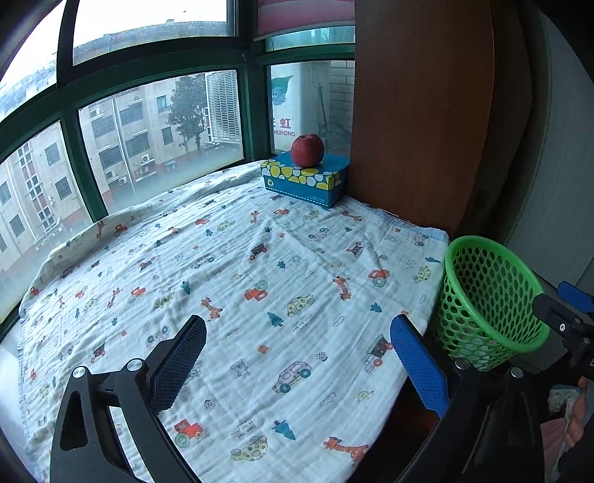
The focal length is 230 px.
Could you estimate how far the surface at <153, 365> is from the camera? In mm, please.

65 millimetres

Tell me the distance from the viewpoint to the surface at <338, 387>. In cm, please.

23.8 centimetres

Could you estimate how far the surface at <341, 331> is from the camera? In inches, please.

11.8 inches

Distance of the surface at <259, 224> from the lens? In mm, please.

517 millimetres

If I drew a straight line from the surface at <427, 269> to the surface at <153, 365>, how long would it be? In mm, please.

424 millimetres

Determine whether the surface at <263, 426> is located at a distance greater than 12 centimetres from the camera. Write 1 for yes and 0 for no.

1

